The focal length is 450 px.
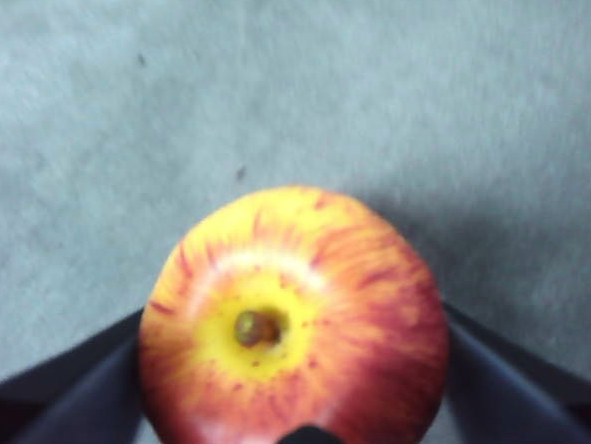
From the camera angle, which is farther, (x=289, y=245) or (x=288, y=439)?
(x=289, y=245)

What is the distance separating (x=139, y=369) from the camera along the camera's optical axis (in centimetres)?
10.3

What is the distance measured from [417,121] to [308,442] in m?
0.12

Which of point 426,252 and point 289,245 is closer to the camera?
point 289,245

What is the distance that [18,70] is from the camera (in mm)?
199

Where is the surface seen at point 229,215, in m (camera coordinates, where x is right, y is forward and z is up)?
(-0.015, 0.099, 0.001)

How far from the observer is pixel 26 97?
0.635ft

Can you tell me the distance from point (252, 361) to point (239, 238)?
2.5 centimetres

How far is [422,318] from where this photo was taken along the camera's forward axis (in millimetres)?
87

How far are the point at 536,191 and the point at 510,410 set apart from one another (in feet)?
0.25

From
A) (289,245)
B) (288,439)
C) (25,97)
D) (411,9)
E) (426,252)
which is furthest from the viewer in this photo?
(25,97)

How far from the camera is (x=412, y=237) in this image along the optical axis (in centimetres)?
14.5

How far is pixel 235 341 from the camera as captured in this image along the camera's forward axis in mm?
89

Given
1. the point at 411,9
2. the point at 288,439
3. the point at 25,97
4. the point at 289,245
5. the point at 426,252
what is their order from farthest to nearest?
the point at 25,97 → the point at 411,9 → the point at 426,252 → the point at 289,245 → the point at 288,439

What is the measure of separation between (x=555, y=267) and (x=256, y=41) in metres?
0.13

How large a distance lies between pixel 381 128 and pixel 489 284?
63 mm

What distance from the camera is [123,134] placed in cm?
17.8

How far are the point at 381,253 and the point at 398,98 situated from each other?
88mm

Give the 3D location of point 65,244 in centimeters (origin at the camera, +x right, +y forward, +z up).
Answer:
(-8.5, 16.9, -0.8)

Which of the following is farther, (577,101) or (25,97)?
(25,97)

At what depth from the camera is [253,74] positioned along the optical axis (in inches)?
6.86

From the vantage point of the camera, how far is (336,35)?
17.2 centimetres

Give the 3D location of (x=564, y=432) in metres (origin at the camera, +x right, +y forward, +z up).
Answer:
(0.047, 0.077, -0.037)
